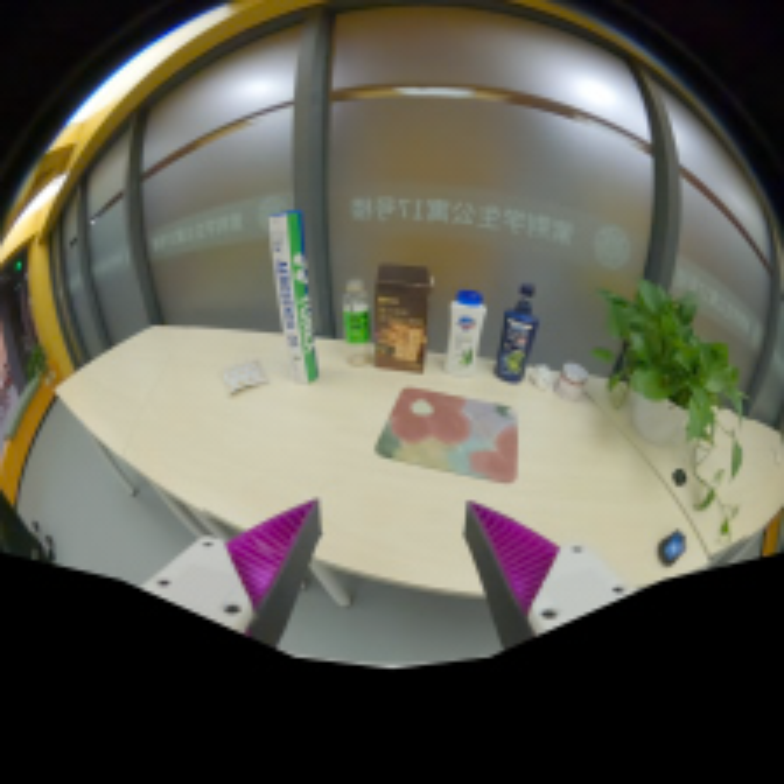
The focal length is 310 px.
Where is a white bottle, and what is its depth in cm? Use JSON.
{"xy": [467, 334], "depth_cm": 66.2}
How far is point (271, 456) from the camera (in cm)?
52.4
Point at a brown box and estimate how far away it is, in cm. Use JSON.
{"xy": [404, 316], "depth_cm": 65.4}
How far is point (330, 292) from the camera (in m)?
0.898
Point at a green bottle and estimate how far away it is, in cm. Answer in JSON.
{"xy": [355, 323], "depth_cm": 69.1}
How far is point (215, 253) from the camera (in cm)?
87.7
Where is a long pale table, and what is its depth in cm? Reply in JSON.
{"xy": [211, 439], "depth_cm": 55.2}
